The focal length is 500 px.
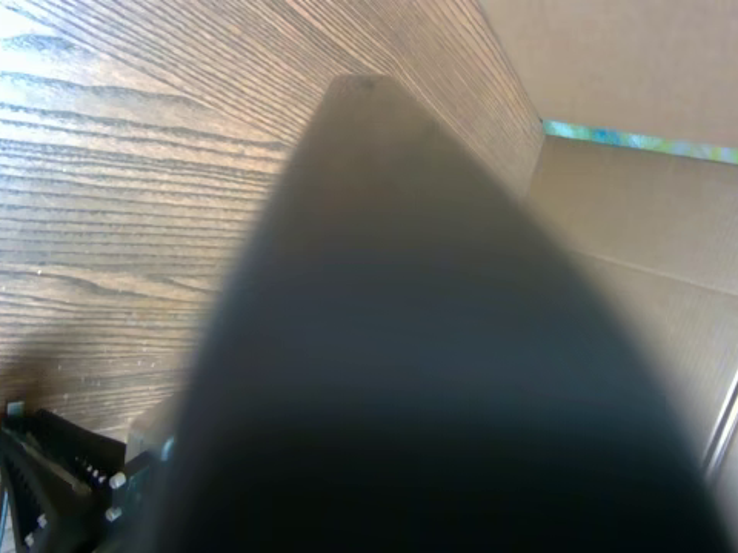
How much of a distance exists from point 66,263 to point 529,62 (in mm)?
700

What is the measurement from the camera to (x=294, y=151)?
1.463 feet

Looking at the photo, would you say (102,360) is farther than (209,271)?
No

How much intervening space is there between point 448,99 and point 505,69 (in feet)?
0.596

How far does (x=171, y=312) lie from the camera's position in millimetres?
353

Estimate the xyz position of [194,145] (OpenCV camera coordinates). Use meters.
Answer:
(-0.117, -0.088, 0.325)

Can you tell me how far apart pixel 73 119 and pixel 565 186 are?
3.145 ft

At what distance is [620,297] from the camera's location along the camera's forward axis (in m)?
0.970

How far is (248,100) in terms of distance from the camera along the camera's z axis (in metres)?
0.354

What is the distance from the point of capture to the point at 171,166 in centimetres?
31.6

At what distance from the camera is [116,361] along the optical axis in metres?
0.323

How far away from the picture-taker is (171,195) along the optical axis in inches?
12.70

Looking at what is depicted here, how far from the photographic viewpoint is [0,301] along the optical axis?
9.80 inches

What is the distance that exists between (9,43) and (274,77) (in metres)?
0.183

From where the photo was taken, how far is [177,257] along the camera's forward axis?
1.121 feet

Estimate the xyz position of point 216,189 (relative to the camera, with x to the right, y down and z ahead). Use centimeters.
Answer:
(-11.1, -6.3, 35.4)

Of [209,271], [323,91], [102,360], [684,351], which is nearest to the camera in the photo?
[102,360]

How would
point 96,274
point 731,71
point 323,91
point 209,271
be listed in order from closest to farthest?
point 96,274, point 209,271, point 323,91, point 731,71

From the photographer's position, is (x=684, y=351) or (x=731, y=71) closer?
(x=731, y=71)

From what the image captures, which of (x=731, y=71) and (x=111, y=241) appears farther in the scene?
(x=731, y=71)

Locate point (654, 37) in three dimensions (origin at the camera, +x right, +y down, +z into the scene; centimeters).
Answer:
(32.8, -27.6, 60.6)

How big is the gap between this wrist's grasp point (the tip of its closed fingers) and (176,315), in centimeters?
29.3

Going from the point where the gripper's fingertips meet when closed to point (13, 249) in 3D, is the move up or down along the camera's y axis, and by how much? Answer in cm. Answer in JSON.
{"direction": "up", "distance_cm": 4.8}

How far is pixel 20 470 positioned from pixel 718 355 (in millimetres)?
999

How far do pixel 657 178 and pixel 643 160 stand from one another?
0.043 metres

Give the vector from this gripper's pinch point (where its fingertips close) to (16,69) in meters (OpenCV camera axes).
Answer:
(-0.160, -0.134, 0.129)

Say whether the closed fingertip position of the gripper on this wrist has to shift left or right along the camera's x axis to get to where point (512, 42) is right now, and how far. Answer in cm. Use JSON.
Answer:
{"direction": "right", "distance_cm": 20.6}
